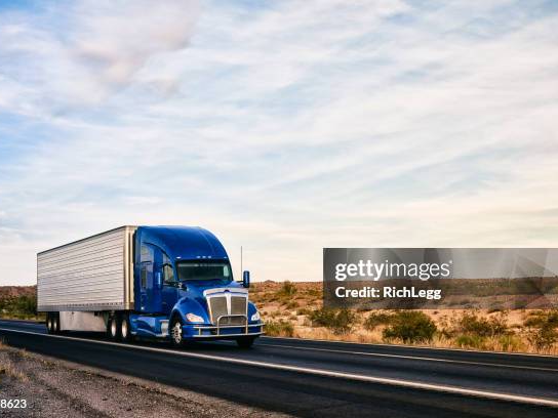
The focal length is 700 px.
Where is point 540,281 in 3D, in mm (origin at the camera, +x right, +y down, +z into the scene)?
(27764, 7698, 75373)

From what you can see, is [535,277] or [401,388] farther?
[535,277]

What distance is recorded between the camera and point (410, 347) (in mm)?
22420

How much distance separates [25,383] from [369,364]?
7456mm

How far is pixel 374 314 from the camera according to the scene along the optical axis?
46.4m

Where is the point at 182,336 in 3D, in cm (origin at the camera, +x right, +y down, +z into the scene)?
(-296, 390, 2145)

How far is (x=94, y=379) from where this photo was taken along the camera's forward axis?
14140 mm

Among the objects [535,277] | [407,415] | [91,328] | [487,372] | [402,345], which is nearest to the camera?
[407,415]

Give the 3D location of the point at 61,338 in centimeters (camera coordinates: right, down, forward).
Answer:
(-953, 568, 3062)

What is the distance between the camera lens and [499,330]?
3152 cm

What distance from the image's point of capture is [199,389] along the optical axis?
12344mm

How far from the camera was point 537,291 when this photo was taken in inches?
2824

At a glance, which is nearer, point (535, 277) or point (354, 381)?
point (354, 381)

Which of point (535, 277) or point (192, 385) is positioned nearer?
point (192, 385)

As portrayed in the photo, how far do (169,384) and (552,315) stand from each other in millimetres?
32015

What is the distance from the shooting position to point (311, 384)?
1254cm

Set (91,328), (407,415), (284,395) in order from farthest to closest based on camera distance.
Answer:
1. (91,328)
2. (284,395)
3. (407,415)

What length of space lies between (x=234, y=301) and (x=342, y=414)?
1200 cm

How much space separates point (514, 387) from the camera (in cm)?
1184

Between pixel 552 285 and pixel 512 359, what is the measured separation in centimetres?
6385

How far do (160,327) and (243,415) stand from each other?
45.1 feet

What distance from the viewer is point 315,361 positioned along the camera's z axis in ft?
56.0

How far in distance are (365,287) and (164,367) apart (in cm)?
6268
